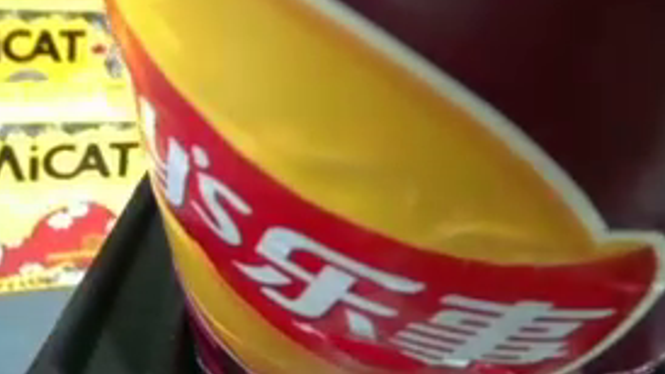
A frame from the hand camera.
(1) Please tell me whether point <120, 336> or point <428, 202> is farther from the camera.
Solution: point <120, 336>
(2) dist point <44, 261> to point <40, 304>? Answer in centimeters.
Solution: about 2.2 cm
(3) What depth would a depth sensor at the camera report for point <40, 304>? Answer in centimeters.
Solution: about 38.6 cm
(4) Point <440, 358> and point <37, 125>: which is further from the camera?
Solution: point <37, 125>
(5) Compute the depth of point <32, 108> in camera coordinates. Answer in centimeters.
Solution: about 33.5 cm
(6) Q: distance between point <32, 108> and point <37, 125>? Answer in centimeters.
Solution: about 0.7 cm
